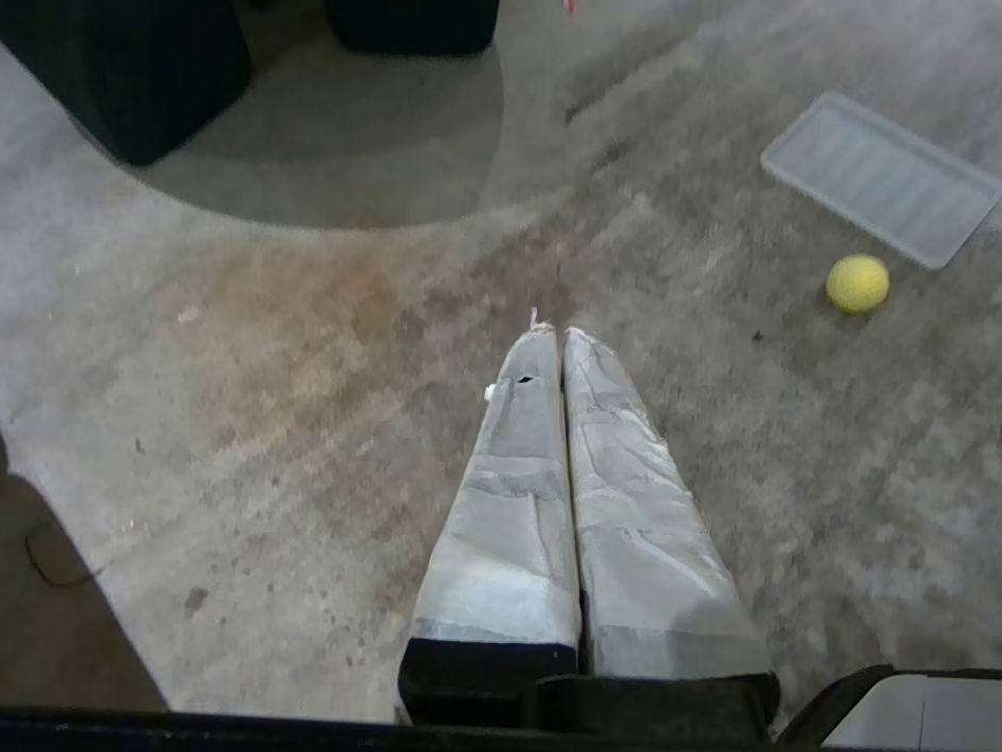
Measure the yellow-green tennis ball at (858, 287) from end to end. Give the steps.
Physical size ~ 6.6 cm
Edge pixels: (858, 255), (858, 312)
Size in pixels = 312 - 255 = 57 px
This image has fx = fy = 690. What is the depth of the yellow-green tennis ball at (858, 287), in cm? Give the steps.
Depth = focal length * physical size / size in pixels = 690 * 6.6 / 57 = 79.9 cm
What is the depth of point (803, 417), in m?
0.766
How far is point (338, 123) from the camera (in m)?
0.983
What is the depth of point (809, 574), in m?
0.691
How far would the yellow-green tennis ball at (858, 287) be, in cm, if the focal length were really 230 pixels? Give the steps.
Depth = focal length * physical size / size in pixels = 230 * 6.6 / 57 = 26.6 cm
